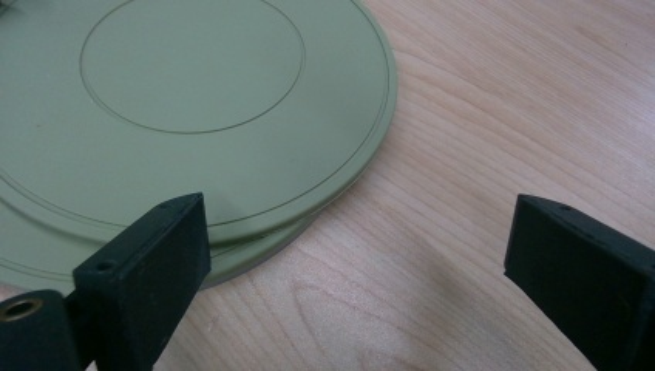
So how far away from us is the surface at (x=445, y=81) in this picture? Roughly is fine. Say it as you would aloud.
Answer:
One hundred sixty-five millimetres.
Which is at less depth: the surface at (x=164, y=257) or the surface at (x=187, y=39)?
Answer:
The surface at (x=164, y=257).
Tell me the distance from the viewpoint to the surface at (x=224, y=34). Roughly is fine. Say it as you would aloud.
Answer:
One hundred thirty-eight millimetres.
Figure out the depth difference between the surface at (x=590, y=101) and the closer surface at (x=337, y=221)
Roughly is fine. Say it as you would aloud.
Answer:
Forty-eight millimetres.
